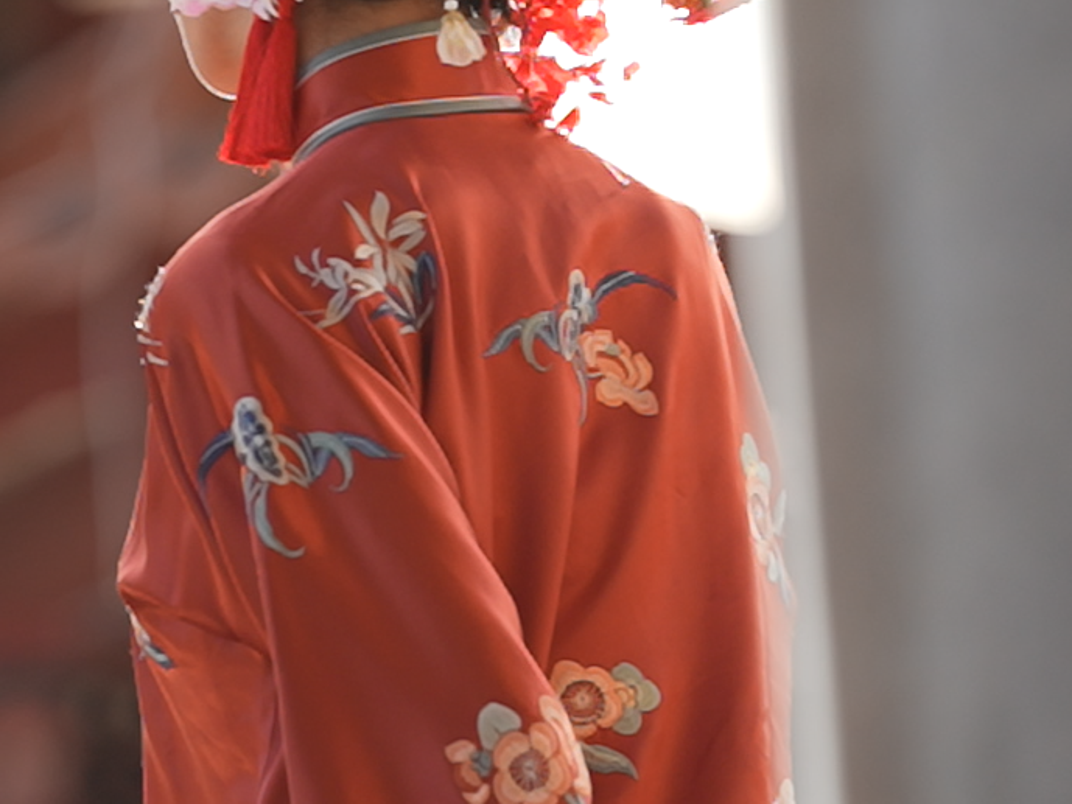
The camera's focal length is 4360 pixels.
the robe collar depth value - 1.91 metres.
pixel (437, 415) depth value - 1.83 metres.
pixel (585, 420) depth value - 1.87 metres.
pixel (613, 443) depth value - 1.87 metres.
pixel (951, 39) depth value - 1.17 metres.
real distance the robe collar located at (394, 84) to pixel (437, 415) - 0.16 metres.
